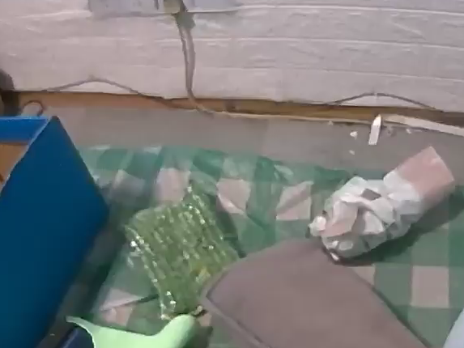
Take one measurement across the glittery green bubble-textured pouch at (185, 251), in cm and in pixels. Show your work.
Real span ~ 7.6 cm
Opposite edges: (145, 273), (229, 228)
Span in the image = sqrt((229 - 145)**2 + (273 - 228)**2) = 95 px
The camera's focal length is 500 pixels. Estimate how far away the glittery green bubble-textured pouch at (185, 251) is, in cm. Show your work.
Distance = focal length * real span / span in the image = 500 * 7.6 / 95 = 40.0 cm
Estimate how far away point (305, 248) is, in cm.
38.5
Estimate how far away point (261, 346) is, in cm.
32.2
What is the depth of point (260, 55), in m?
1.003
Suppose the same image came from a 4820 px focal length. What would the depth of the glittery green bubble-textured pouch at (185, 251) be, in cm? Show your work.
Distance = focal length * real span / span in the image = 4820 * 7.6 / 95 = 385.6 cm
